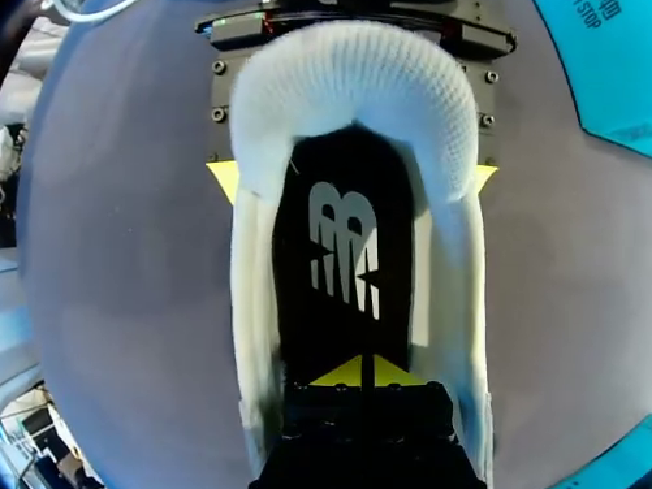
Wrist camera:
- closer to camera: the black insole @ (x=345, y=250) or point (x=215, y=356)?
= black insole @ (x=345, y=250)
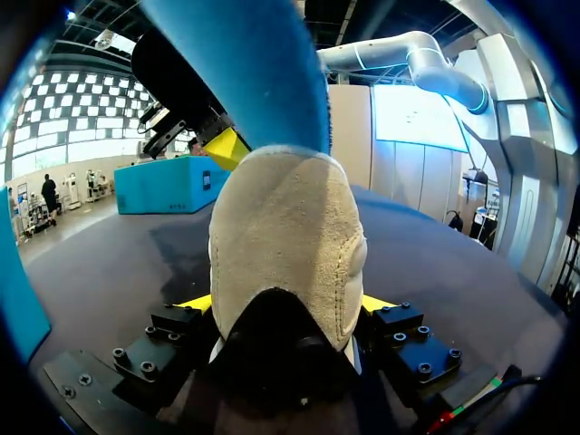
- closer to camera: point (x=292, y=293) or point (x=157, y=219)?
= point (x=292, y=293)
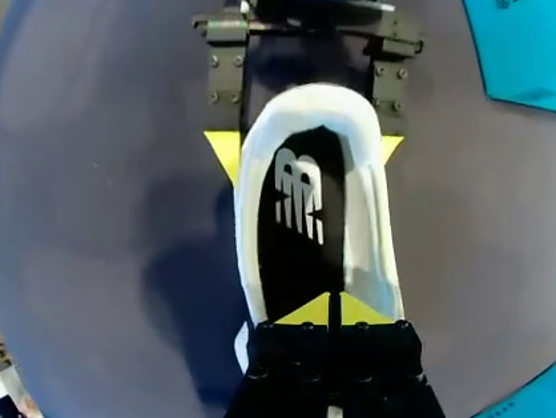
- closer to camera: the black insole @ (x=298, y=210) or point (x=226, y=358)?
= black insole @ (x=298, y=210)
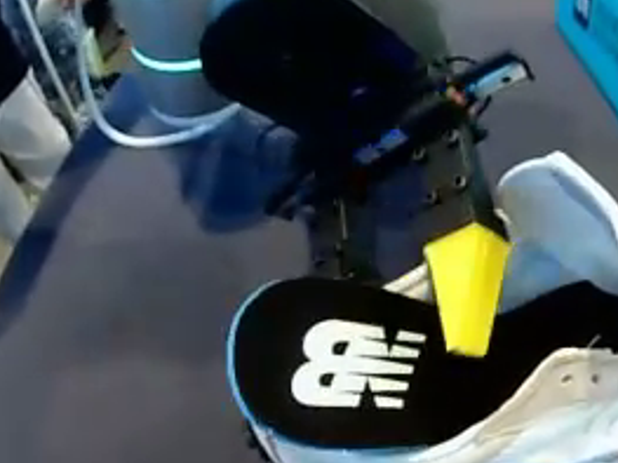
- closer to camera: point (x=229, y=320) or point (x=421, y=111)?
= point (x=421, y=111)
